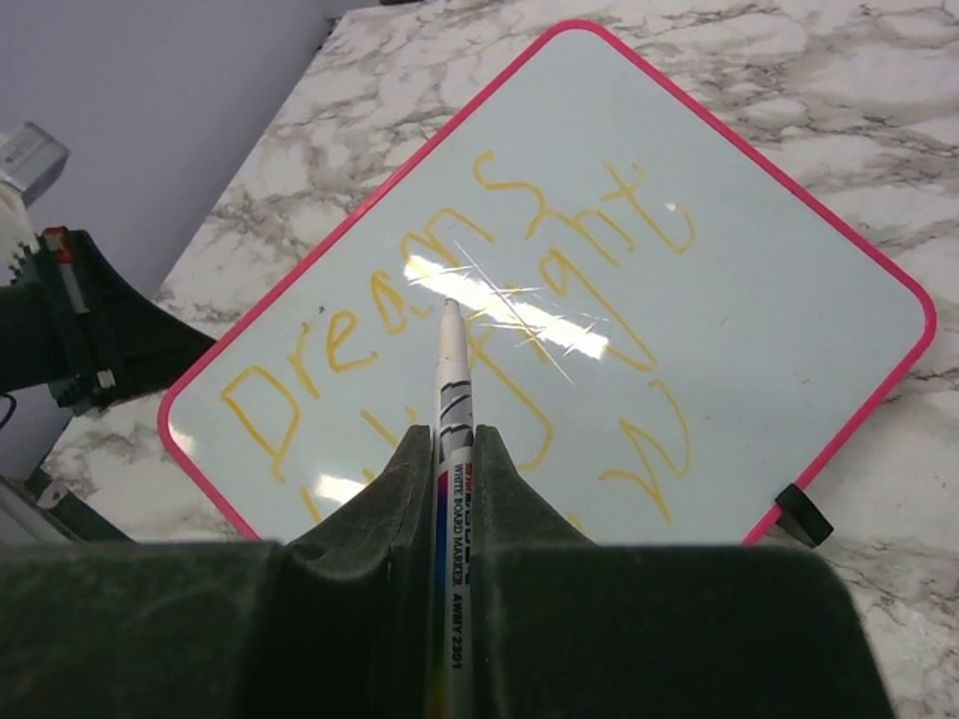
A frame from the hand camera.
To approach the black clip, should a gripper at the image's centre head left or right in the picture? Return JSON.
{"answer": "right"}
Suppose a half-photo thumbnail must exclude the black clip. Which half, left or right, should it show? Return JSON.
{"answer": "left"}
